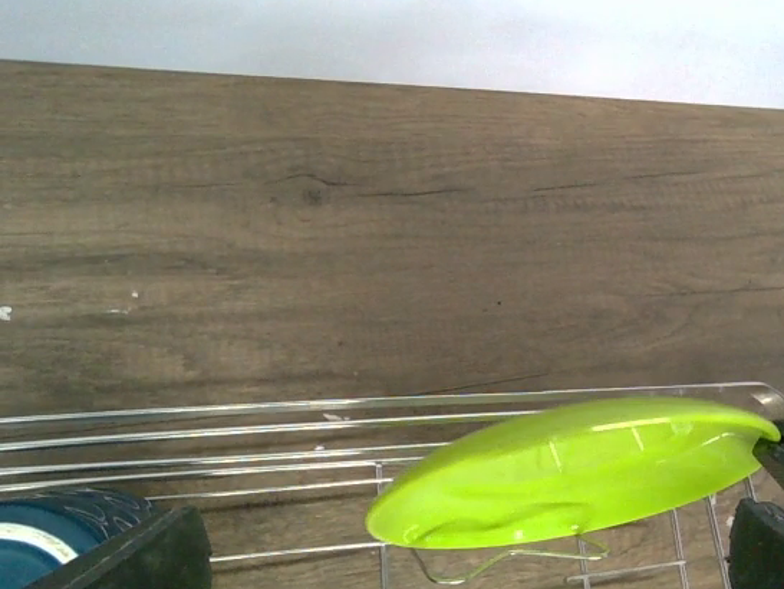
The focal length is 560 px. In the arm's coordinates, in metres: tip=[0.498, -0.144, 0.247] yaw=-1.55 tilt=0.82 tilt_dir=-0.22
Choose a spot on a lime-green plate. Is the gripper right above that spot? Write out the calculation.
Lime-green plate: pixel (566, 471)
Going straight down, the gripper lands at: (387, 541)
Gap right in the image: about 0.050 m
Gap up in the image: about 0.020 m
Image right, in the arm's axes = (cos(yaw), sin(yaw)) = (cos(-1.55), sin(-1.55)) = (0.021, -1.000)
Image up, in the arm's axes = (-sin(yaw), cos(yaw)) = (1.000, 0.021)
Move = gap right * image right + gap up * image up = 0.050 * (0.021, -1.000) + 0.020 * (1.000, 0.021) = (0.021, -0.050) m
Goal = tip + move = (0.498, -0.144) + (0.021, -0.050) = (0.519, -0.194) m
Distance to move = sqrt(0.021^2 + (-0.050)^2) = 0.054 m
Lined up (within 0.02 m)? 0.054 >= 0.02, so no
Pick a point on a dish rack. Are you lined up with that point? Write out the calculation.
Dish rack: pixel (292, 471)
Going straight down, the gripper lands at: (387, 541)
Gap right in the image: about -0.040 m
Gap up in the image: about 0.036 m
Image right, in the arm's axes = (cos(yaw), sin(yaw)) = (cos(-1.55), sin(-1.55)) = (0.021, -1.000)
Image up, in the arm's axes = (-sin(yaw), cos(yaw)) = (1.000, 0.021)
Move = gap right * image right + gap up * image up = -0.040 * (0.021, -1.000) + 0.036 * (1.000, 0.021) = (0.035, 0.041) m
Goal = tip + move = (0.498, -0.144) + (0.035, 0.041) = (0.533, -0.103) m
Distance to move = sqrt(0.035^2 + 0.041^2) = 0.054 m
Lined up (within 0.02 m)? 0.054 >= 0.02, so no
